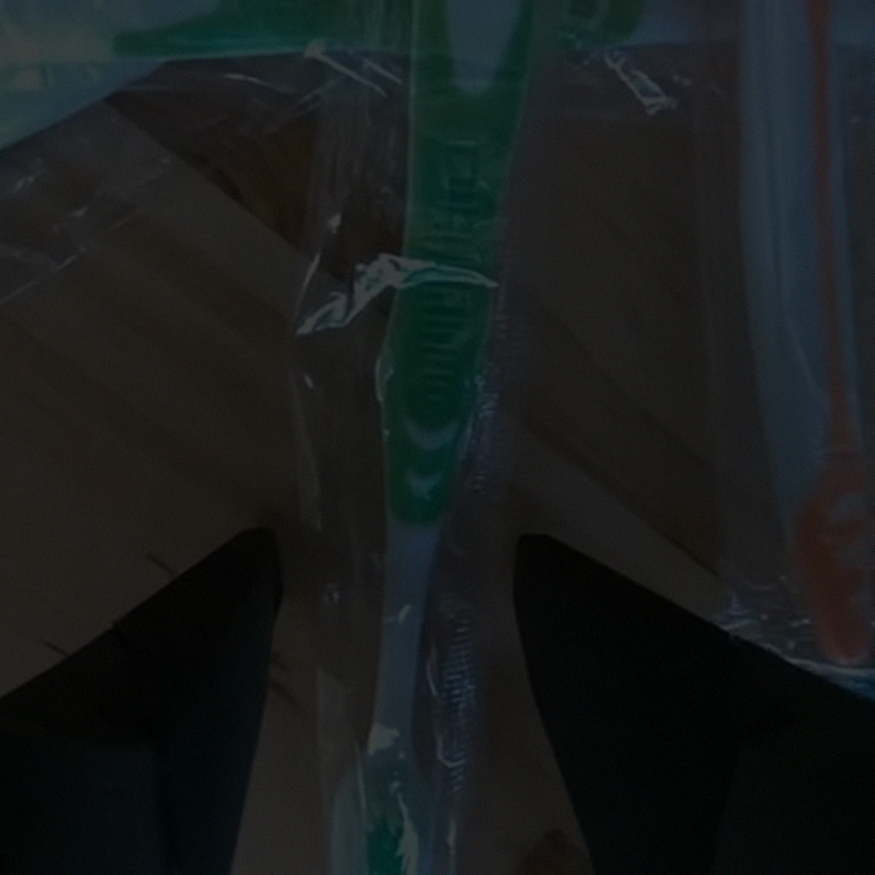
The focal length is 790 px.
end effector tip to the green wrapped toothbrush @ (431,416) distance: 27 millimeters
